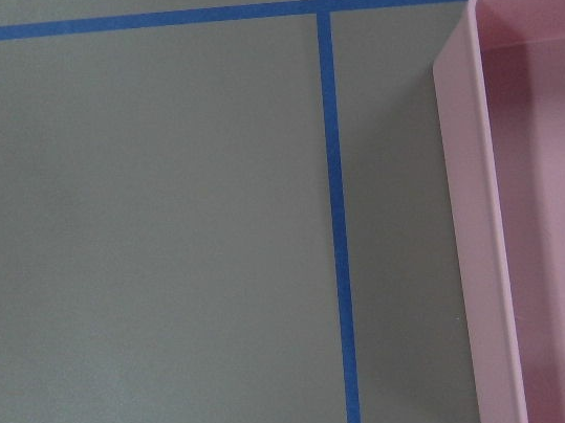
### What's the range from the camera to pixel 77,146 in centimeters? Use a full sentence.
Seen from the camera, pixel 77,146 lies at a depth of 36.7 cm.

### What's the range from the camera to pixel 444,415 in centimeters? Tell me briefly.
The depth at pixel 444,415 is 36.6 cm.

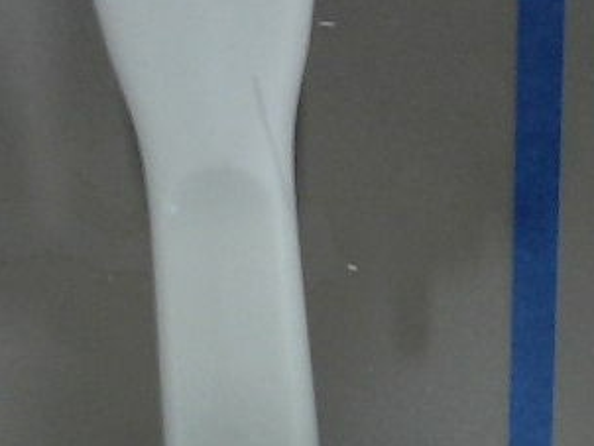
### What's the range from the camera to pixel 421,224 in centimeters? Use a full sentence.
Seen from the camera, pixel 421,224 lies at a depth of 20.6 cm.

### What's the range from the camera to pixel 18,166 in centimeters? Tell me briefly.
The depth at pixel 18,166 is 19.7 cm.

